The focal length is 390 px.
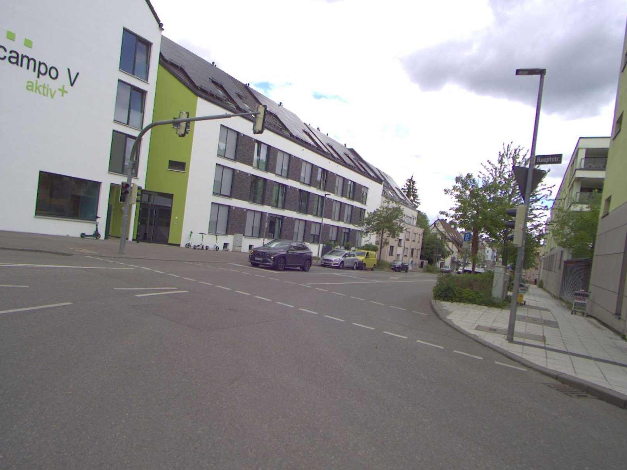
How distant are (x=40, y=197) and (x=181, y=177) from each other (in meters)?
8.59

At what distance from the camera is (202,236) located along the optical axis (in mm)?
29052

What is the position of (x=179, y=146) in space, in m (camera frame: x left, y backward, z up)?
(9.51, -27.24, 6.03)

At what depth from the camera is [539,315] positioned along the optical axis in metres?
13.6

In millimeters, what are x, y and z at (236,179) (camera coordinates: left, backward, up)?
(6310, -31669, 4412)

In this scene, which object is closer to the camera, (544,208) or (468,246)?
(468,246)

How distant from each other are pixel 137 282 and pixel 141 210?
64.9 feet

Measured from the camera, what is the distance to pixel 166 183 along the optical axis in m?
27.1

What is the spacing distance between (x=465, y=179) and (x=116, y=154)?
21653mm

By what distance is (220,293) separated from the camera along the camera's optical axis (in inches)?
366

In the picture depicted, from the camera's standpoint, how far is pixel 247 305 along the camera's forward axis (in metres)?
8.34

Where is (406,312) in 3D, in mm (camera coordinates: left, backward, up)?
(-2708, -11287, -2178)

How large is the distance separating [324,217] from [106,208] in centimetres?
2579

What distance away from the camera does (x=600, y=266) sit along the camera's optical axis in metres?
16.6

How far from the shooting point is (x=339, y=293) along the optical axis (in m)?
13.1

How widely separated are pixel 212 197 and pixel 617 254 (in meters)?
24.3

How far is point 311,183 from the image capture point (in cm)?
4148

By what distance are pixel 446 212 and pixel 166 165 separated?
1937cm

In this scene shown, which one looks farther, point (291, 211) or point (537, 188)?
point (291, 211)

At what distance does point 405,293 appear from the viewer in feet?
56.6

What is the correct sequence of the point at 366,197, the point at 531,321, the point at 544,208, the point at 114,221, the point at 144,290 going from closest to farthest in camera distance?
1. the point at 144,290
2. the point at 531,321
3. the point at 114,221
4. the point at 544,208
5. the point at 366,197

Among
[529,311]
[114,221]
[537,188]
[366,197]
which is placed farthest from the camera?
[366,197]

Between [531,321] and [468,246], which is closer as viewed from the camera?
[531,321]
